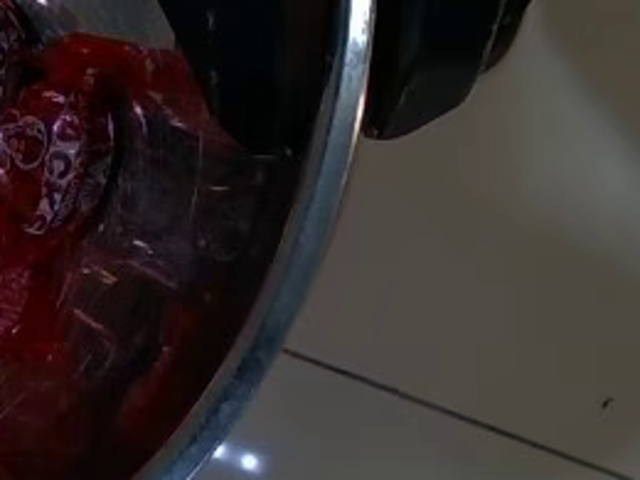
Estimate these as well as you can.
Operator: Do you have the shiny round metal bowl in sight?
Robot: yep
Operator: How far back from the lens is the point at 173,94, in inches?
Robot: 5.6
